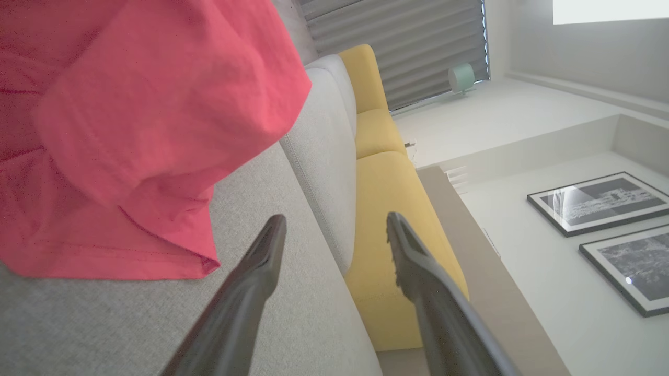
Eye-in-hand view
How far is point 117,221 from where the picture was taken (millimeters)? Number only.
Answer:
139
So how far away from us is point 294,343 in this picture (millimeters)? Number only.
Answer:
282
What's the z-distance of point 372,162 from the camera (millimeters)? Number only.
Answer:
1598
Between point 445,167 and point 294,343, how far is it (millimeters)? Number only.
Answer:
1951
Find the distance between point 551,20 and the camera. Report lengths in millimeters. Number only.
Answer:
2458
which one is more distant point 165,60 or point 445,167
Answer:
point 445,167
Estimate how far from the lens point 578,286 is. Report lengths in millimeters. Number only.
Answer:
1096
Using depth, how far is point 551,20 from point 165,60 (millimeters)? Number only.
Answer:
3731
